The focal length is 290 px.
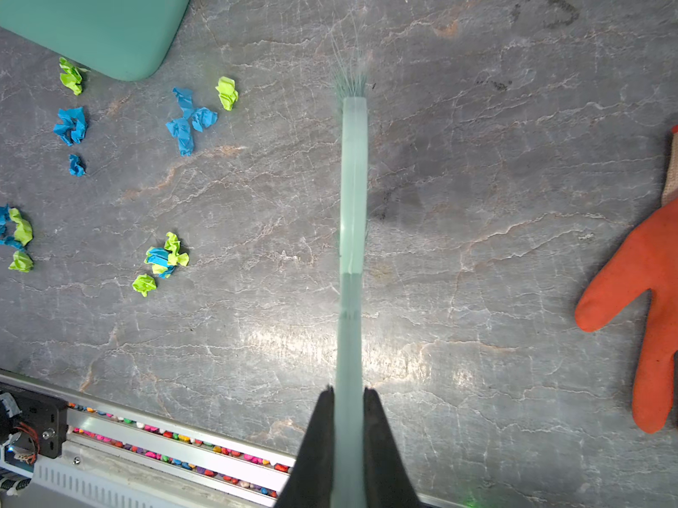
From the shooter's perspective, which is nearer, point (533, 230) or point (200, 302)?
point (533, 230)

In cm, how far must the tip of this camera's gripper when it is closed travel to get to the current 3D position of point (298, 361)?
21.7

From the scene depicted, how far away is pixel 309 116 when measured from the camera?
282 mm

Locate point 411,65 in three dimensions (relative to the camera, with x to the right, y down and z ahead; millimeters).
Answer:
(66, -161, 254)

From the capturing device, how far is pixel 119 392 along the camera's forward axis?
36.8 cm

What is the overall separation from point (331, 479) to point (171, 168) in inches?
13.84

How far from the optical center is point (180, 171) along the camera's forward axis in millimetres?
325

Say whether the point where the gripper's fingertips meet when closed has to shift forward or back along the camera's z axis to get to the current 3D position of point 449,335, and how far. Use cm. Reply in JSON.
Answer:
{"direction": "forward", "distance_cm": 16.4}

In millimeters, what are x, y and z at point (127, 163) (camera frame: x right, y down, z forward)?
(-252, -102, 344)

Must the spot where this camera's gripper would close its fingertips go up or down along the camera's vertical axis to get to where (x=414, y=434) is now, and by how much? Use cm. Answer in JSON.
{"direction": "down", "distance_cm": 11.2}

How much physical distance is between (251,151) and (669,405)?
408 millimetres

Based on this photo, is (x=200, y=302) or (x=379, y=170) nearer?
(x=379, y=170)

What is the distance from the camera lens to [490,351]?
0.251m

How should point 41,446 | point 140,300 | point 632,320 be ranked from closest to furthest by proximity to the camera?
point 632,320 → point 140,300 → point 41,446

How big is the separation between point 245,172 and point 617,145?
33.0 centimetres

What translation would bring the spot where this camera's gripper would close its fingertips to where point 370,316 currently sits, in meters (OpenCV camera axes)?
(0.029, 0.008, 0.182)

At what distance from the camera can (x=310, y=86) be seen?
279 mm

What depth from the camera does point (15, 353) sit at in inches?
16.36

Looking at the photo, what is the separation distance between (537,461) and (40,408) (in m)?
0.583

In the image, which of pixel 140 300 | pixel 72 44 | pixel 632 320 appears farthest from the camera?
pixel 140 300

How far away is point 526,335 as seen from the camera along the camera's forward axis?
0.243m

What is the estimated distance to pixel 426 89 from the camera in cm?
25.1

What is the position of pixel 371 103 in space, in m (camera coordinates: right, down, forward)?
(0.031, -0.133, 0.265)

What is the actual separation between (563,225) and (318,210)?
0.700 feet

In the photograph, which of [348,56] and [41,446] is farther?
[41,446]

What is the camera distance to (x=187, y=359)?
33.8 cm

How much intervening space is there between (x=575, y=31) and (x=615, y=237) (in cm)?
15.8
